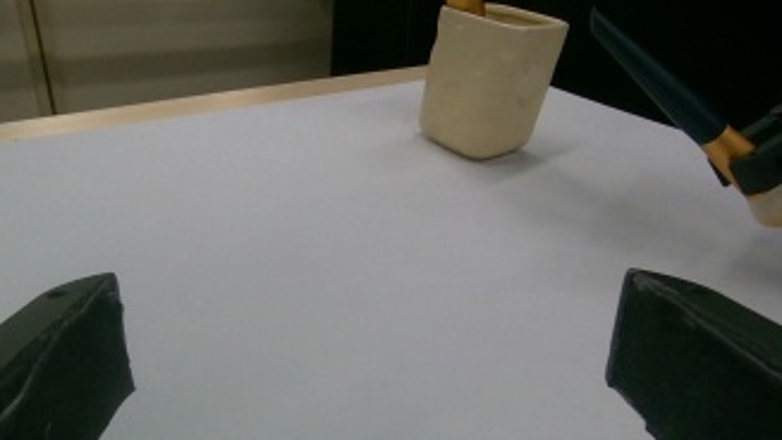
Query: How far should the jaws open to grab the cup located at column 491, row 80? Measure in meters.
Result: 0.098 meters
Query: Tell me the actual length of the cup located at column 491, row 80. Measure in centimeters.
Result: 13.9 centimeters
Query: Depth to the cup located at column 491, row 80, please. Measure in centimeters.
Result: 39.8 centimeters
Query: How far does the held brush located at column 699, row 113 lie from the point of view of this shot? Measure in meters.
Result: 0.289 meters
